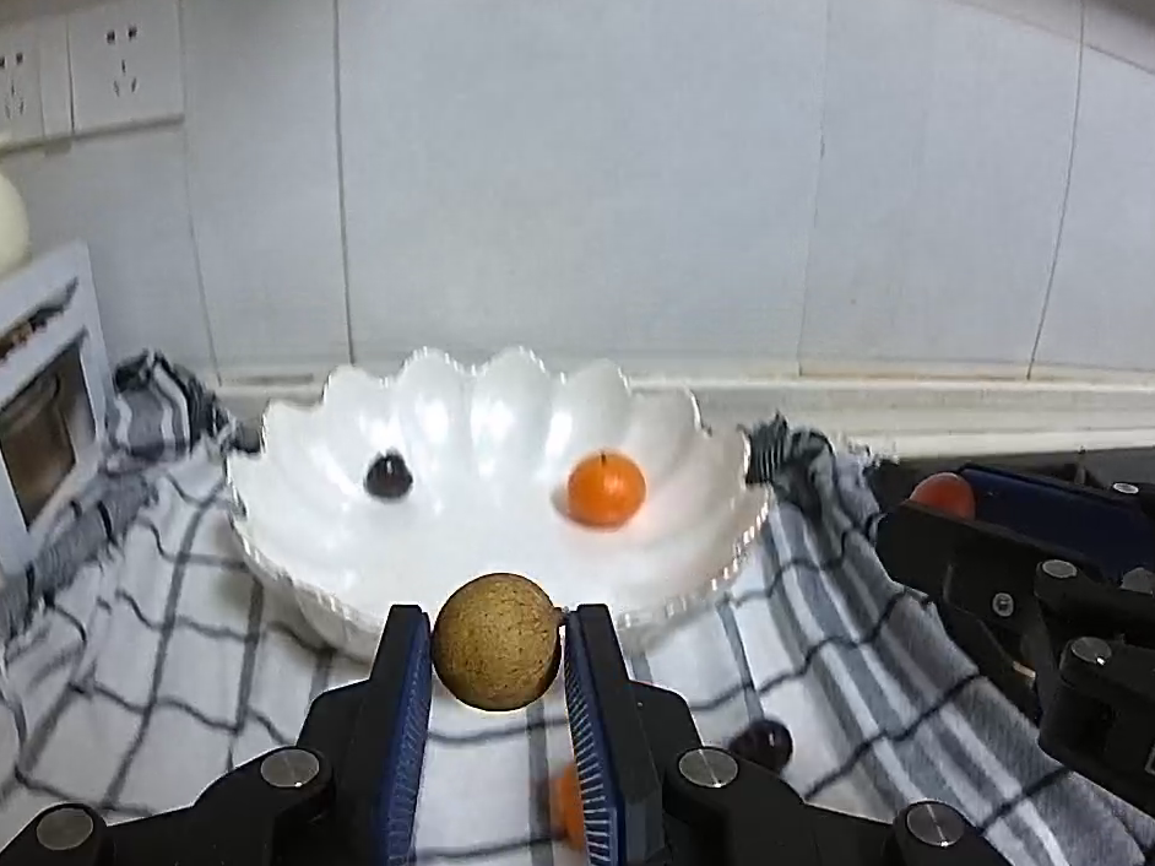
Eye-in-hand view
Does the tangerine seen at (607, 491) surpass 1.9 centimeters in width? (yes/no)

Yes

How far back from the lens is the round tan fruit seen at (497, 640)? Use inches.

4.5 inches

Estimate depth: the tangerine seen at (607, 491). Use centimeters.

43.1 centimeters

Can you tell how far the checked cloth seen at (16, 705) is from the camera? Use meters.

0.297 meters

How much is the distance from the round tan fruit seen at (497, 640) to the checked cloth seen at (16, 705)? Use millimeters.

314 millimeters

